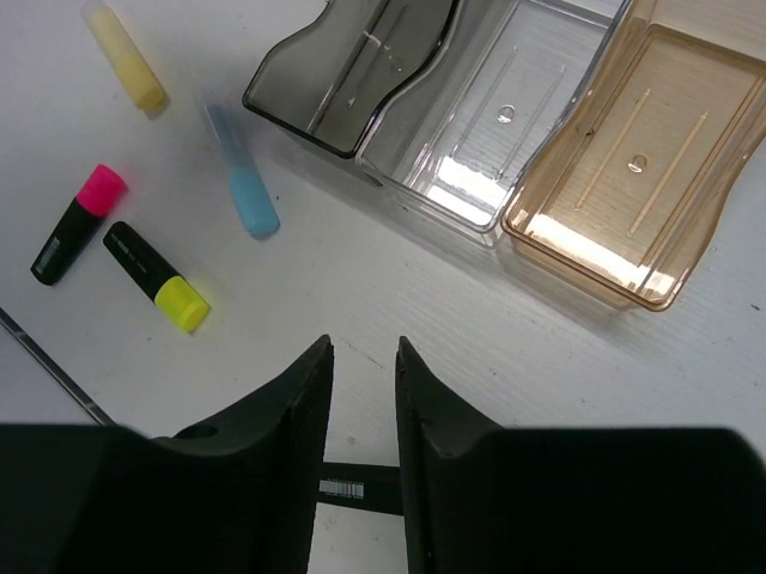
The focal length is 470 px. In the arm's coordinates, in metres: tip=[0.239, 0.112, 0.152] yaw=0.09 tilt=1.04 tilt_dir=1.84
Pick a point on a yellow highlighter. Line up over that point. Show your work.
Yellow highlighter: at (134, 72)
Where the gripper would land: (439, 349)
Error right in the picture ~ -0.226 m
Error up in the picture ~ 0.205 m
Picture right, in the arm's axes = (cos(yaw), sin(yaw)) = (cos(0.09), sin(0.09)) = (0.996, 0.090)
Picture up, in the arm's axes = (-sin(yaw), cos(yaw)) = (-0.090, 0.996)
Move = error right * picture right + error up * picture up = -0.226 * (0.996, 0.090) + 0.205 * (-0.090, 0.996) = (-0.244, 0.184) m
Goal = tip + move = (0.239, 0.112) + (-0.244, 0.184) = (-0.005, 0.296) m
Distance to move = sqrt((-0.244)**2 + 0.184**2) = 0.306 m
Lined up to begin with (within 0.02 m)? 0.306 >= 0.02, so no
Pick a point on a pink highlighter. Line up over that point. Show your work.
Pink highlighter: at (104, 185)
Where the gripper would land: (439, 349)
Error right in the picture ~ -0.252 m
Error up in the picture ~ 0.120 m
Picture right, in the arm's axes = (cos(yaw), sin(yaw)) = (cos(0.09), sin(0.09)) = (0.996, 0.090)
Picture up, in the arm's axes = (-sin(yaw), cos(yaw)) = (-0.090, 0.996)
Move = error right * picture right + error up * picture up = -0.252 * (0.996, 0.090) + 0.120 * (-0.090, 0.996) = (-0.262, 0.097) m
Goal = tip + move = (0.239, 0.112) + (-0.262, 0.097) = (-0.023, 0.209) m
Distance to move = sqrt((-0.262)**2 + 0.097**2) = 0.279 m
Lined up to begin with (within 0.02 m)? 0.279 >= 0.02, so no
